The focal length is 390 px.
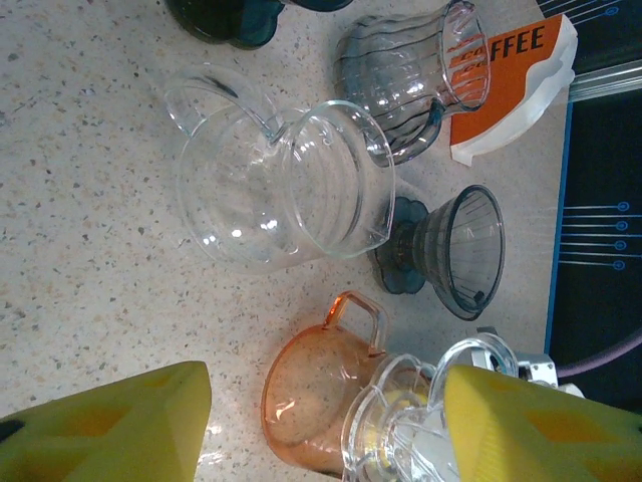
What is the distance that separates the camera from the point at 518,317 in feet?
1.99

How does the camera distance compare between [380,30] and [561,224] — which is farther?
[561,224]

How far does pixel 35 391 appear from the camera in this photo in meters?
0.18

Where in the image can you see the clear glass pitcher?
[270, 191]

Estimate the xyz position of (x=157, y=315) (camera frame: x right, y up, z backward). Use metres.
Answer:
(-0.094, -0.044, -0.225)

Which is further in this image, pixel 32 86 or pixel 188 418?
pixel 32 86

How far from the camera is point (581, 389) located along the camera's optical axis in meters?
0.69

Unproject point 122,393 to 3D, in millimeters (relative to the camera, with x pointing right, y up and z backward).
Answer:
(-37, -29, -73)

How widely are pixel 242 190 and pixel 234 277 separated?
0.06 meters

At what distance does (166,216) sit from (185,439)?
0.17 metres

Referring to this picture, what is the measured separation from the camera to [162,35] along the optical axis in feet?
0.73

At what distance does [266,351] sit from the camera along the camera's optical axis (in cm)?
27.8

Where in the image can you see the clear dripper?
(402, 422)

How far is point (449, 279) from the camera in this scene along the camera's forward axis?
29.2 cm

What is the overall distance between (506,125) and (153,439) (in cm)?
43.9

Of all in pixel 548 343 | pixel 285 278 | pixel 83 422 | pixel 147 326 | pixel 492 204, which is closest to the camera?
pixel 83 422

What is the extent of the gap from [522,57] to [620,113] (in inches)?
20.50

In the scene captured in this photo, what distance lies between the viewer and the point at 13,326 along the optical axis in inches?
7.06

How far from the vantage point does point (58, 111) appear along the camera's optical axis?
0.621 feet
